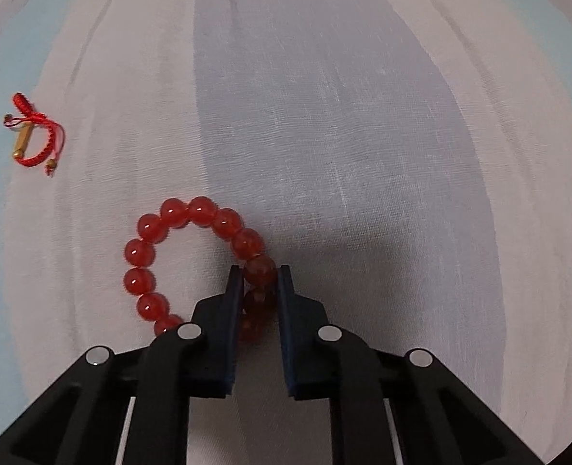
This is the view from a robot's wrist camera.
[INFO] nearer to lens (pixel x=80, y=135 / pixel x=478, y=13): Pixel x=80, y=135
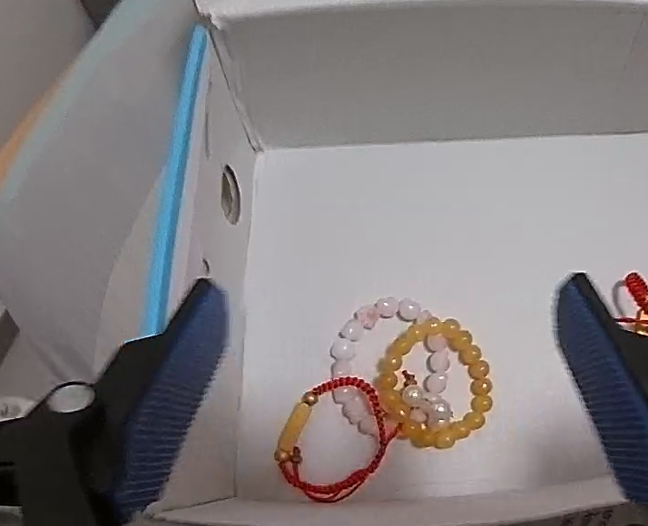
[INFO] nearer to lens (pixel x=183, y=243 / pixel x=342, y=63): Pixel x=183, y=243
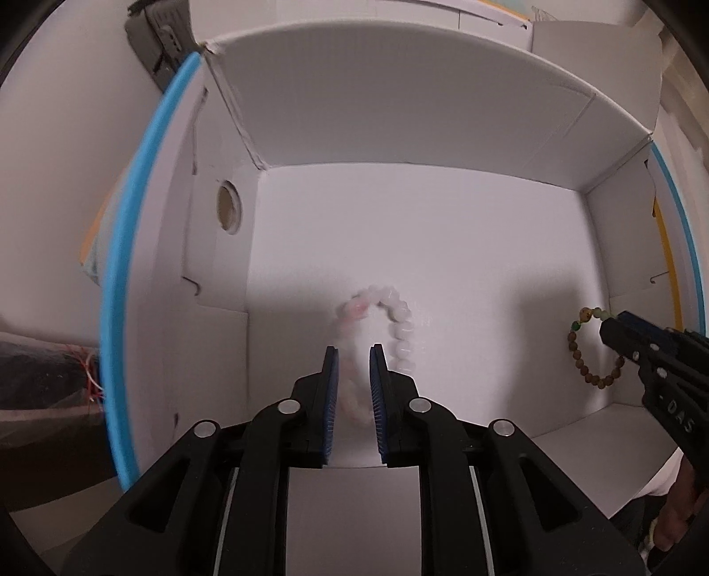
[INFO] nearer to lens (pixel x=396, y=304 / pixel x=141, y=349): Pixel x=141, y=349
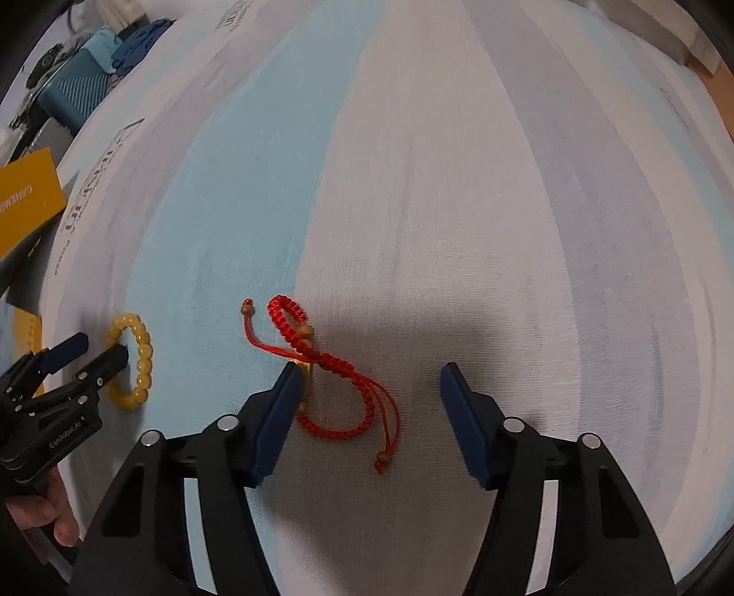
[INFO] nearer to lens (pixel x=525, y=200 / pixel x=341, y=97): Pixel x=525, y=200
